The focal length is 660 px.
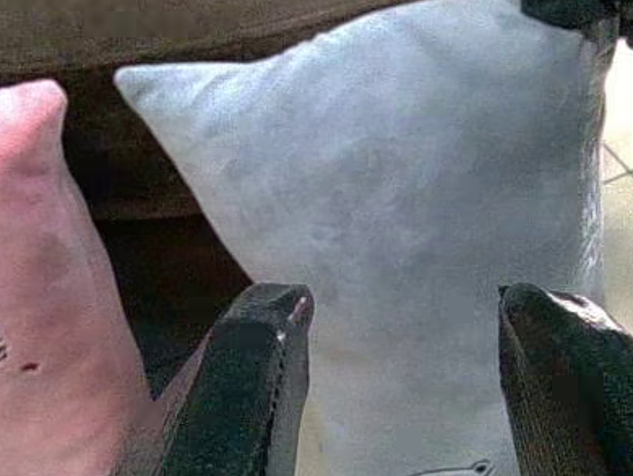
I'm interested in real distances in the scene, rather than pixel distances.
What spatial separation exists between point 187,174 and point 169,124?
32mm

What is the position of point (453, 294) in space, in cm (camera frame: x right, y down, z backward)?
(7.8, 3.2, -36.9)

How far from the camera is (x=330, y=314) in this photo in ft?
1.26

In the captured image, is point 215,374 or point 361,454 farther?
point 361,454

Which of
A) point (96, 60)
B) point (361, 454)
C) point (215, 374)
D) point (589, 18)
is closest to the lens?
point (215, 374)

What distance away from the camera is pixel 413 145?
0.32 m

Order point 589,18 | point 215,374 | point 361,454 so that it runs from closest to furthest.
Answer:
1. point 215,374
2. point 589,18
3. point 361,454

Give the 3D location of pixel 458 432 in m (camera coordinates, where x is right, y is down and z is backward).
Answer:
(0.098, 0.135, -0.448)

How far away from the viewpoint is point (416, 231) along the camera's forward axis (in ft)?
1.12

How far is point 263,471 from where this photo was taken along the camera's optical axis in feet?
0.20

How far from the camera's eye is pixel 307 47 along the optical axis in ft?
1.03

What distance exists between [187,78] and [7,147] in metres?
0.11

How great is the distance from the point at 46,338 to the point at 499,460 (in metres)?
0.33

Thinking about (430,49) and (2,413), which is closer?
(430,49)

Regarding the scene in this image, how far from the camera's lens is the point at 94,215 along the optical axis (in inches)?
19.33

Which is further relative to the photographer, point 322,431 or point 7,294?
point 322,431

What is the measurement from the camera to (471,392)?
16.54 inches

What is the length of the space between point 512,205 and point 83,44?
0.25 m

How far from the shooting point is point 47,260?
38.9 centimetres

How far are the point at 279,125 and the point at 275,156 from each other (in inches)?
0.61

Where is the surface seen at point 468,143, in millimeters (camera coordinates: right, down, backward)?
(76, -47, -327)

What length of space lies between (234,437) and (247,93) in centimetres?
26.9

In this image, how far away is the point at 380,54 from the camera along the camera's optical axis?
12.35 inches
